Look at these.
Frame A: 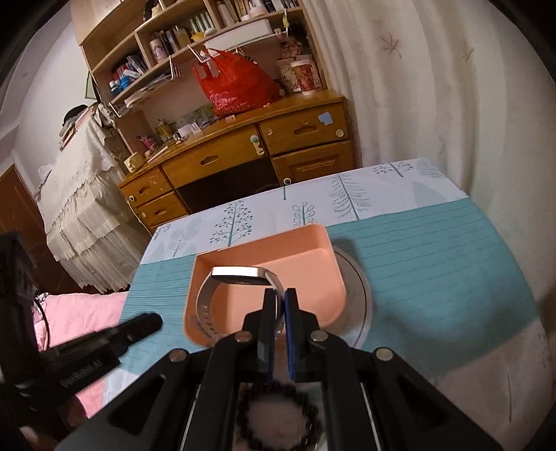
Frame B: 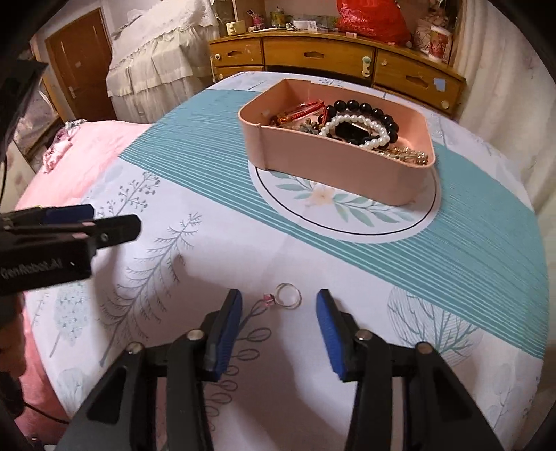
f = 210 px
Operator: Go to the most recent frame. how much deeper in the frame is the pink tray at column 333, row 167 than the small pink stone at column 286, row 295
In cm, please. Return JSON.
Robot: {"answer_cm": 2.5}
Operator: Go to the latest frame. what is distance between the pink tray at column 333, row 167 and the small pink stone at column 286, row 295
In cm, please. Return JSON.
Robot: {"answer_cm": 10.4}
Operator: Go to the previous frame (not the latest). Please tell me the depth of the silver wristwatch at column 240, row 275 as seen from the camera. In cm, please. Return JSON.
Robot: {"answer_cm": 13.1}
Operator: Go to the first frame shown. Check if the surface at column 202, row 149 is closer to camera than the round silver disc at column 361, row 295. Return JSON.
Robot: {"answer": false}
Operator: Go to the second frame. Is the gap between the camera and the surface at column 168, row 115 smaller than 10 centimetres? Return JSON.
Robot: {"answer": false}
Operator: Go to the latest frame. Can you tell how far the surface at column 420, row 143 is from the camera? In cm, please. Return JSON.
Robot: {"answer_cm": 16.8}
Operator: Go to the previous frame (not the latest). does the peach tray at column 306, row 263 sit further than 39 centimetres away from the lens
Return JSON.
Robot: {"answer": false}
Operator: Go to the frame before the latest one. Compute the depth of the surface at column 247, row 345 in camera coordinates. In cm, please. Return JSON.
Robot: {"answer_cm": 7.5}
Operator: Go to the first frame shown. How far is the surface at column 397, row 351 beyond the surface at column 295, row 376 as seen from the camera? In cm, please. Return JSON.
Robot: {"answer_cm": 9.7}
